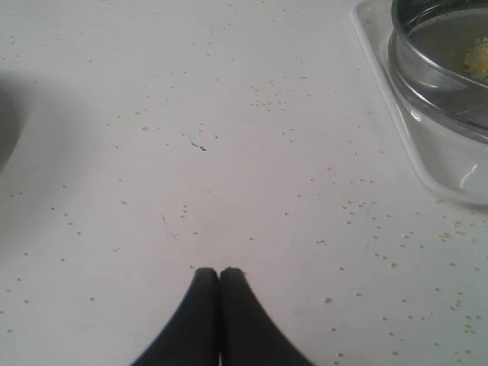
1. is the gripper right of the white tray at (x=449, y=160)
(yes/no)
no
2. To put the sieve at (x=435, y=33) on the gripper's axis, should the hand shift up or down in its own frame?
For pointing at the sieve at (x=435, y=33), the required vertical shift in the end effector's frame is up.
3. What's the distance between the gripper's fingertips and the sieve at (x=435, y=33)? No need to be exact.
Estimated at 0.38 m.
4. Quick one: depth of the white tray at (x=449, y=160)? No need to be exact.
The camera is 0.30 m from the white tray at (x=449, y=160).
